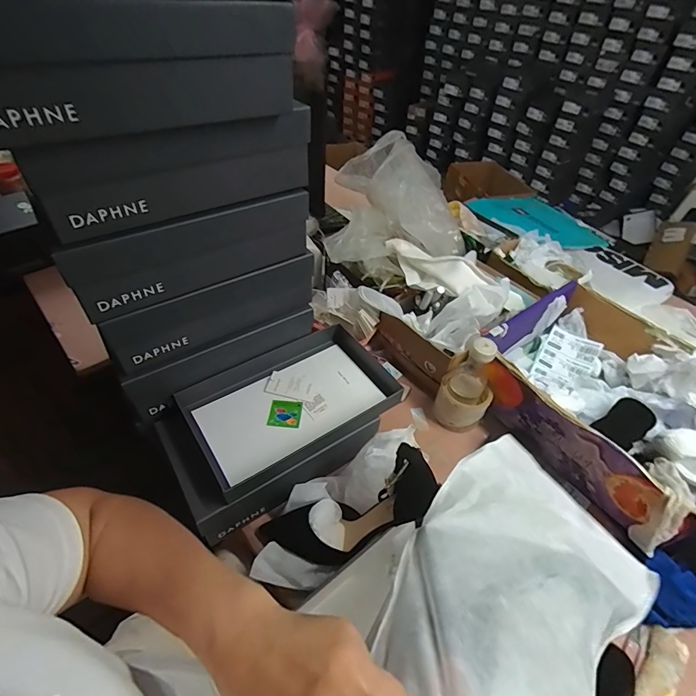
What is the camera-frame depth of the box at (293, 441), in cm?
64.2
